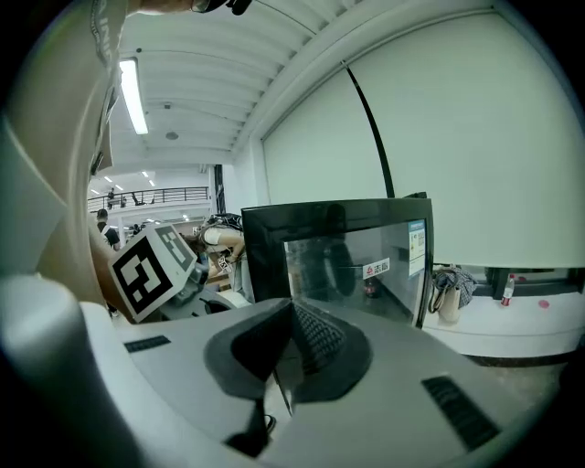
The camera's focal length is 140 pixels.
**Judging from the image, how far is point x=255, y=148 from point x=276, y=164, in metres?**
0.60 meters.

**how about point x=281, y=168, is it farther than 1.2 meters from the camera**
Yes.

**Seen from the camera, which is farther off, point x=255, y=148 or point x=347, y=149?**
Point x=255, y=148.

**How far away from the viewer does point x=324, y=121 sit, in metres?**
1.20 meters.

